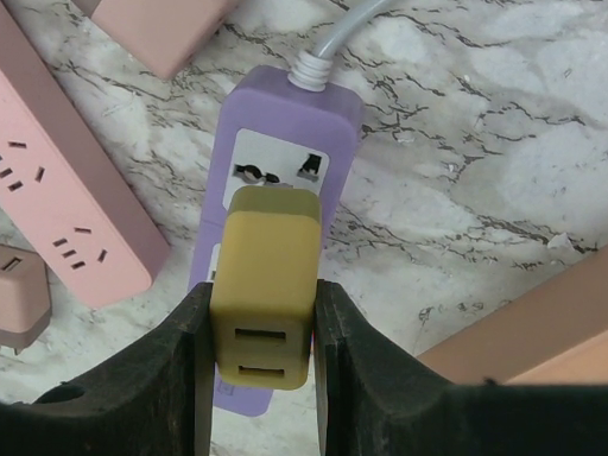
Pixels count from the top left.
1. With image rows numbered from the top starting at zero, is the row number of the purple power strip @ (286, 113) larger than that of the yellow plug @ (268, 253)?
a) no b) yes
a) no
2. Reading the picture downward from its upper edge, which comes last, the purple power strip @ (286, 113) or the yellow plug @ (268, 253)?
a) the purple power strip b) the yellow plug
b) the yellow plug
